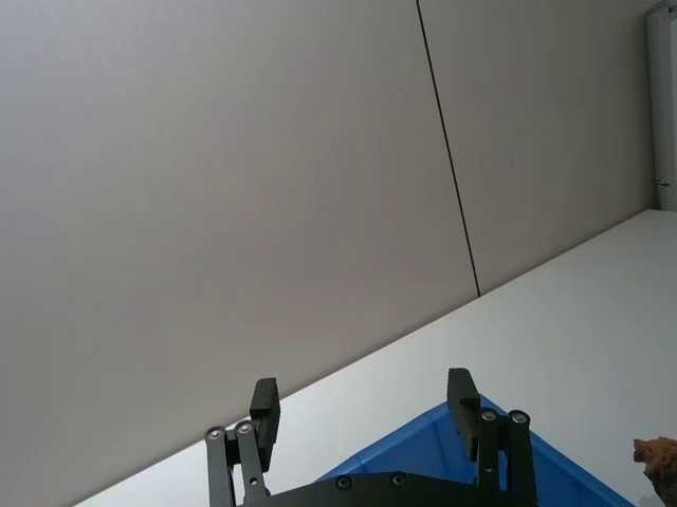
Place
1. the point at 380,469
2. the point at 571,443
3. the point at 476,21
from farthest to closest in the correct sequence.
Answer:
the point at 476,21 > the point at 571,443 > the point at 380,469

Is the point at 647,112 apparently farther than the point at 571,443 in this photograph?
Yes

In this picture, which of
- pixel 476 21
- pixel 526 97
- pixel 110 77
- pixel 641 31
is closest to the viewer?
pixel 110 77

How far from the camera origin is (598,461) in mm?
370

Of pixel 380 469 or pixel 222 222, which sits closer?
pixel 380 469

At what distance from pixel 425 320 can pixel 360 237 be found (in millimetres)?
183

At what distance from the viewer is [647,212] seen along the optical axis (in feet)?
2.60

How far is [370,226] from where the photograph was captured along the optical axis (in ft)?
1.95

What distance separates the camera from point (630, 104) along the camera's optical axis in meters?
0.74

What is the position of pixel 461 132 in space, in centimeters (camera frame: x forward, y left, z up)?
(62.3, -18.2, 17.3)

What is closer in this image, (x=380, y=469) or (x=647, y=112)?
(x=380, y=469)

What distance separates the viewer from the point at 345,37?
0.53 meters

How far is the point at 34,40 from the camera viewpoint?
415 mm

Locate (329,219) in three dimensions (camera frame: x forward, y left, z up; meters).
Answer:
(0.567, 0.015, 0.039)

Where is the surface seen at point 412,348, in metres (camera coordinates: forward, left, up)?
(0.610, -0.105, -0.147)

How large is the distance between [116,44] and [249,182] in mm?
200

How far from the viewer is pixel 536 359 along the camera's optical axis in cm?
51.3

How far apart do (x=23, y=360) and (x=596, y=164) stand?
897 mm

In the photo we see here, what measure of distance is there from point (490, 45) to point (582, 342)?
1.438 feet

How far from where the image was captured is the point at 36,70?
1.375ft

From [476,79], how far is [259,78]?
32.4cm

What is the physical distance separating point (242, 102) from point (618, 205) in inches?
27.77

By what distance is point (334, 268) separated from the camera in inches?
22.98
